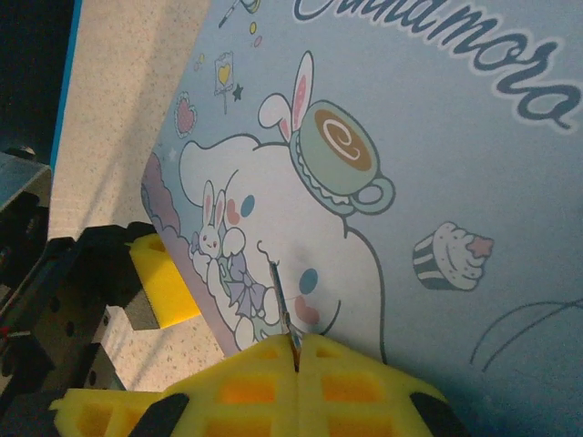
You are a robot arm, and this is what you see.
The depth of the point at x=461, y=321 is 2.8in.
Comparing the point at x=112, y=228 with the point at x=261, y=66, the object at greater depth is the point at x=112, y=228.
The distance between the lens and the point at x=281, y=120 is 4.3in.
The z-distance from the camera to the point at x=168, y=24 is 12.7in.
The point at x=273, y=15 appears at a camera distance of 4.5in.
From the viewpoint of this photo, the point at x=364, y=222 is 3.5in away.
